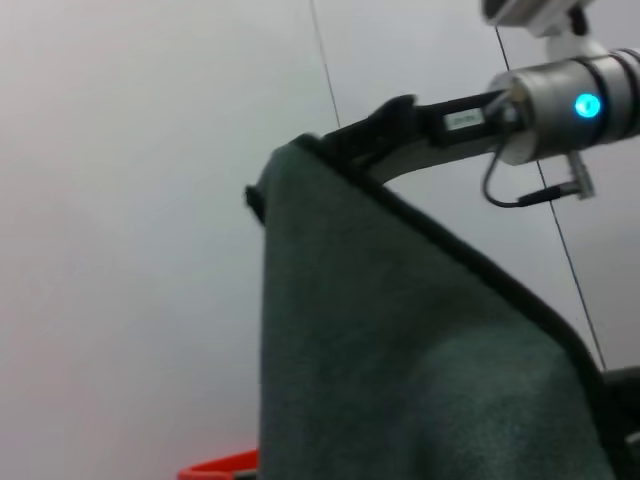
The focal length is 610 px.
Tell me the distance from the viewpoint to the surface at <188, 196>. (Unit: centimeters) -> Seen from the camera, the surface at <188, 196> lies at a depth of 53.7 centimeters.
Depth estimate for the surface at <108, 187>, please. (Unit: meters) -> The surface at <108, 187> lies at roughly 0.501 meters from the camera.
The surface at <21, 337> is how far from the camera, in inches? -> The surface at <21, 337> has a depth from the camera of 17.3 inches.
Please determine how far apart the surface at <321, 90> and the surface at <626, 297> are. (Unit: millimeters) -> Straight-line distance, the surface at <321, 90> to the surface at <626, 297>: 444 millimeters.
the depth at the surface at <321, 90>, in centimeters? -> In camera coordinates, the surface at <321, 90> has a depth of 65.5 centimeters.
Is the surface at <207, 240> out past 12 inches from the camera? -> Yep
